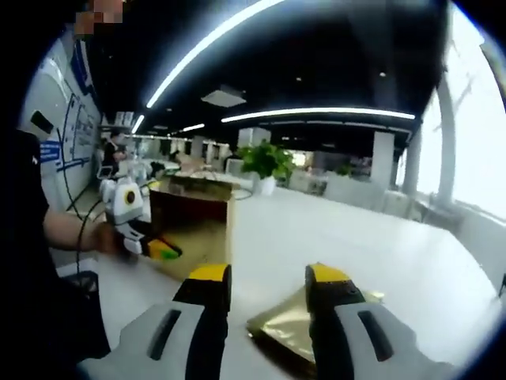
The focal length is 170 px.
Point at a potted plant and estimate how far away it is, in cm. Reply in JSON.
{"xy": [266, 160], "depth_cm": 93.7}
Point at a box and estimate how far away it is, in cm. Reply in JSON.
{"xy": [192, 209], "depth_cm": 19.6}
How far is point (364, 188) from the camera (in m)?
1.032
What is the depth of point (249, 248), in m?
0.382
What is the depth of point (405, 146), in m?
4.031
